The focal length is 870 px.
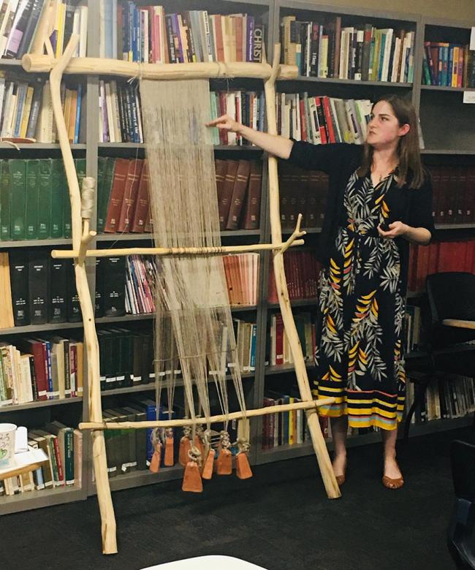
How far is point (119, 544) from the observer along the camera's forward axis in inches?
125

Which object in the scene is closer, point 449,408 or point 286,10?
point 286,10

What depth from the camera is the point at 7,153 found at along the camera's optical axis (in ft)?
11.3

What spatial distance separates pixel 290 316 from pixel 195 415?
566 millimetres

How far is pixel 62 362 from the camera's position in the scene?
350 cm

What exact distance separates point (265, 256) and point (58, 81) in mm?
1229

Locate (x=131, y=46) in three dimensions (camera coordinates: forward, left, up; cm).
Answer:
(345, 42, 94)

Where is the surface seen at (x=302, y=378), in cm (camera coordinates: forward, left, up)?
(362, -27, -39)

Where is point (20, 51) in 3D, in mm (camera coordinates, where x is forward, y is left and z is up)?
(3232, 806, 866)

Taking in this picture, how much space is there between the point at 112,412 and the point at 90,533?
24.5 inches

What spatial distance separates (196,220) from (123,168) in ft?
1.28

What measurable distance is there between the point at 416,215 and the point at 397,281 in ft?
0.96

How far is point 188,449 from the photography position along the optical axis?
3.37 meters

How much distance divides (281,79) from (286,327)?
103cm

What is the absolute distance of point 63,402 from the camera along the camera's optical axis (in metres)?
3.51

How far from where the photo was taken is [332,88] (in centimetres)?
420

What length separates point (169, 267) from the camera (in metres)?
3.30

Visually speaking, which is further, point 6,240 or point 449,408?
point 449,408

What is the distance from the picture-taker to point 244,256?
3.82 meters

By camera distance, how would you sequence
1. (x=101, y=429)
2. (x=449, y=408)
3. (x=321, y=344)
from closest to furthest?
(x=101, y=429) < (x=321, y=344) < (x=449, y=408)

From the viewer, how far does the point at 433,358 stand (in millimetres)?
4168

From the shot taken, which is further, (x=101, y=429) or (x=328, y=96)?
(x=328, y=96)

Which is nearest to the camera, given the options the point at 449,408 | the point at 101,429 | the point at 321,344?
the point at 101,429
